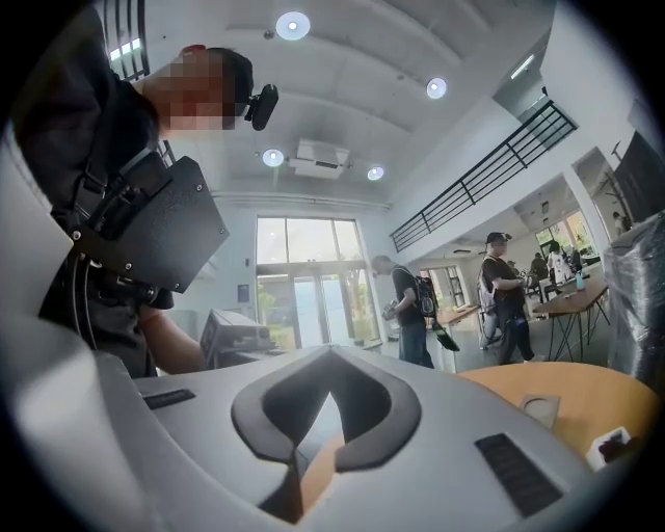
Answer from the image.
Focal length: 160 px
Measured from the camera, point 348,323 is 19.7 ft away.
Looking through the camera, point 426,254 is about 19.2 ft away.
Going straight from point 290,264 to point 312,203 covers 9.1 ft.
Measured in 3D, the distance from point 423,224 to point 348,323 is 16.4 ft.
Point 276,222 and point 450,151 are 23.7 ft apart.
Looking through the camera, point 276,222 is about 20.4 ft away.
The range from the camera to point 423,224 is 18.8 ft.
